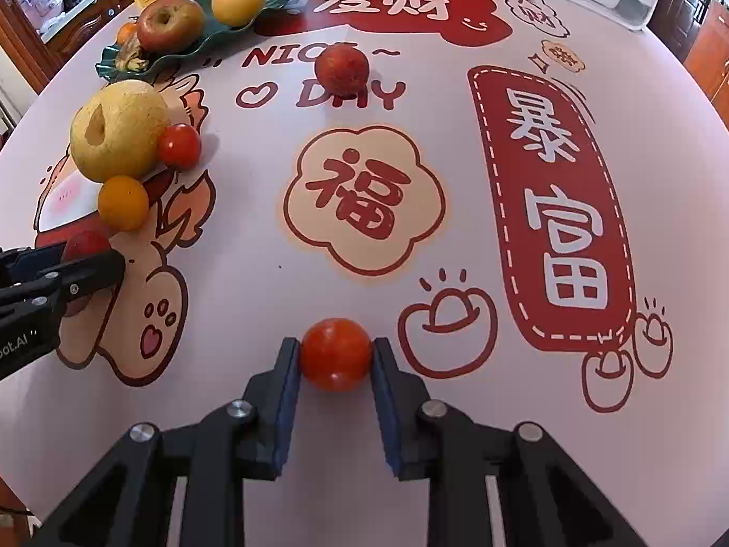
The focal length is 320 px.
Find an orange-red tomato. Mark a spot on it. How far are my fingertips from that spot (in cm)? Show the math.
Where the fingertips would meet: pixel (337, 352), depth: about 12.9 cm
Orange-red tomato: pixel (336, 354), depth: about 10.9 cm
Ahead = object depth - fingertip depth = 10.9 - 12.9 = -2.0 cm
Right of the fingertips: about 0.0 cm
Down from the fingertips: about -0.5 cm
Distance = sqrt(ahead^2 + right^2 + down^2) = sqrt((-2.0)^2 + 0.0^2 + (-0.5)^2) = 2.1 cm
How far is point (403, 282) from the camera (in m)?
0.141
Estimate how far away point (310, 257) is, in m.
0.150
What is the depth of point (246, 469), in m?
0.066
